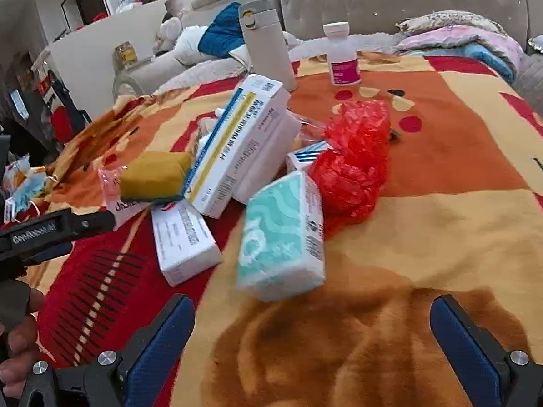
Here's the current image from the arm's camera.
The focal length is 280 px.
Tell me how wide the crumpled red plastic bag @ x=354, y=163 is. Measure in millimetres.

approximately 56 mm

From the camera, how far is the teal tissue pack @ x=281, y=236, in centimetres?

approximately 16.2 cm

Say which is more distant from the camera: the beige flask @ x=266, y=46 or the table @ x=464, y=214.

the beige flask

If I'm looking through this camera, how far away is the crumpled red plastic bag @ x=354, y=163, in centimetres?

approximately 19.3 cm

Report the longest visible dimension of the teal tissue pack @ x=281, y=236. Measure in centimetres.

approximately 8.0 cm

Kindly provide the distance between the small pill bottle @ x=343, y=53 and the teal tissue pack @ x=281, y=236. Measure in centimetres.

approximately 35.6 cm

